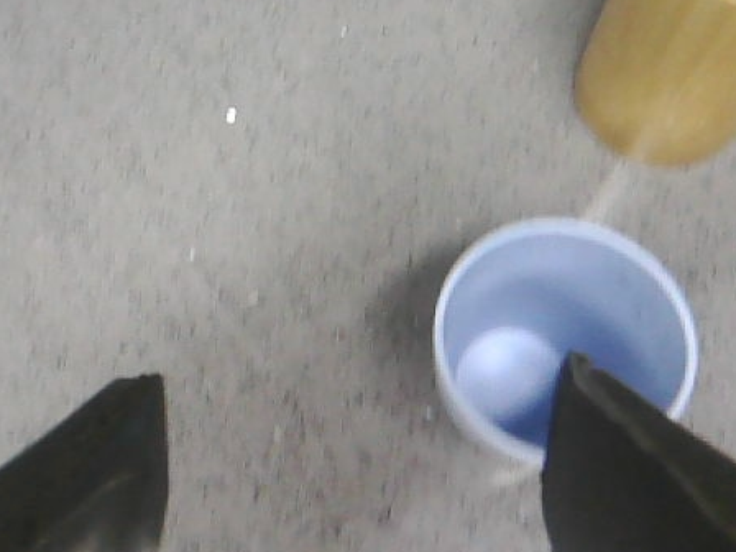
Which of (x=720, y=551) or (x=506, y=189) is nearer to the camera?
(x=720, y=551)

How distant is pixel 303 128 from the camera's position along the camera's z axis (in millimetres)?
385

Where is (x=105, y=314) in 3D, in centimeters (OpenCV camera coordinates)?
(-11.7, 1.7, 36.1)

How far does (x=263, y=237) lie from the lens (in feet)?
1.214

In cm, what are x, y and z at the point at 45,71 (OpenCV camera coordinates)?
(-16.1, -10.2, 39.6)

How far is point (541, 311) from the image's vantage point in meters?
0.323

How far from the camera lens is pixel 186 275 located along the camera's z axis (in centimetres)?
36.6

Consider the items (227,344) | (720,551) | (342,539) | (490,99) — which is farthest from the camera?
(490,99)

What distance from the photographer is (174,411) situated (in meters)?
0.349

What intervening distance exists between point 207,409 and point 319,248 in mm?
86

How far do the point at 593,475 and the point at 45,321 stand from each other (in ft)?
1.021

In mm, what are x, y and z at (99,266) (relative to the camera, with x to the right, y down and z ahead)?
(-123, -4, 367)

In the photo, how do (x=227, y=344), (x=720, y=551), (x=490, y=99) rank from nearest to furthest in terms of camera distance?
(x=720, y=551) → (x=227, y=344) → (x=490, y=99)

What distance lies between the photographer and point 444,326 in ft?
0.883

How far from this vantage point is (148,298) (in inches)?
14.28

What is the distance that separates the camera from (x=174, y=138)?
15.15 inches

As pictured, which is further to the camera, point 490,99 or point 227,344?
point 490,99

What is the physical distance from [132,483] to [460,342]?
23.7 cm

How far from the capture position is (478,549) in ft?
1.088

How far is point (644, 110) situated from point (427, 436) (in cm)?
16.3

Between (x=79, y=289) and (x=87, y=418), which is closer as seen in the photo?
(x=87, y=418)

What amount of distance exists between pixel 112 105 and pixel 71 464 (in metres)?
0.334

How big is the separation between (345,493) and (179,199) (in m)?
0.153
